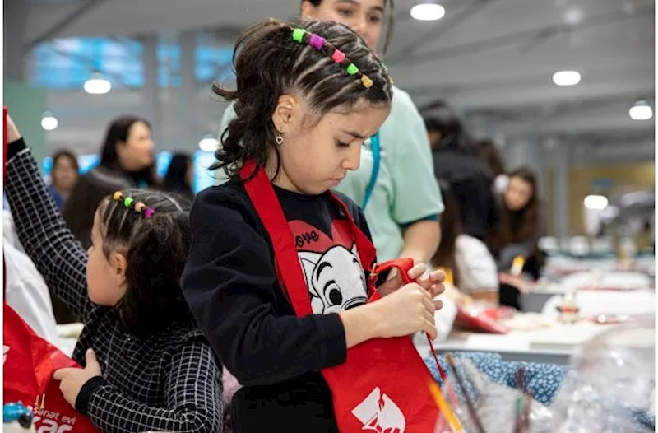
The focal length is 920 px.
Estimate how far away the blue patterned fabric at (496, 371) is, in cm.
163.9
